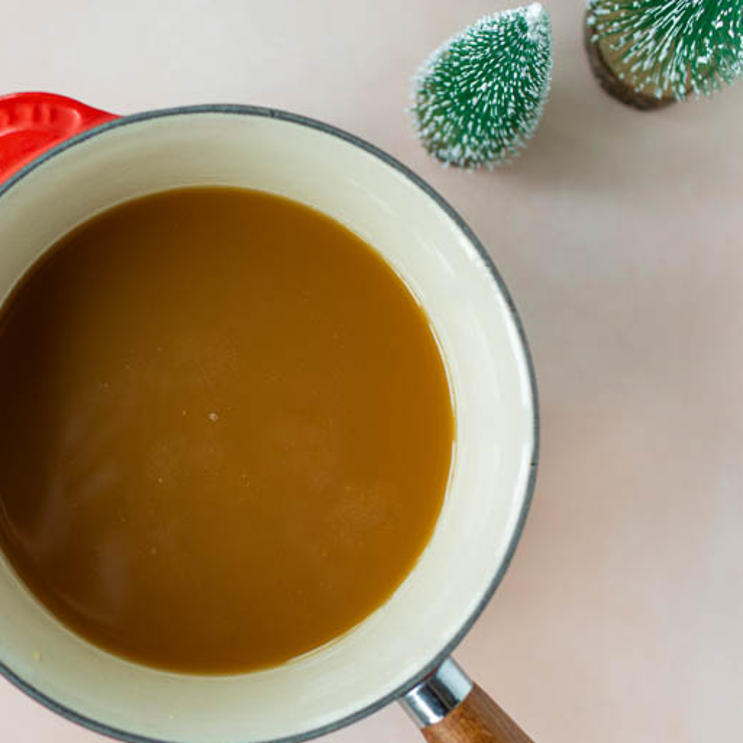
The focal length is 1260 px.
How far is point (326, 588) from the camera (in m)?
0.39
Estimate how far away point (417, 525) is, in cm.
38.7
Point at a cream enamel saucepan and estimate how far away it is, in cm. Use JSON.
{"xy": [478, 517], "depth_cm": 37.4}
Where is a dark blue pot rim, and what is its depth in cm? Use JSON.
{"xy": [13, 674], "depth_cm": 35.1}
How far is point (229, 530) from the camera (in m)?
0.38
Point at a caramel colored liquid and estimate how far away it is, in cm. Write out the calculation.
Position in the image: (210, 430)
Endpoints: (202, 187), (219, 669)
Size in pixels = √((219 - 202)² + (669 - 187)²) = 482 px
Actual size ≈ 14.8 cm
Depth = focal length × actual size / size in pixels = 1260 × 14.8 / 482 = 38.7 cm
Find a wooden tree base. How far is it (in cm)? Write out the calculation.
Position in the image: (613, 78)
Endpoints: (584, 44), (649, 110)
Size in pixels = √((649 - 584)² + (110 - 44)²) = 93 px
Actual size ≈ 3.0 cm
Depth = focal length × actual size / size in pixels = 1260 × 3.0 / 93 = 40.6 cm
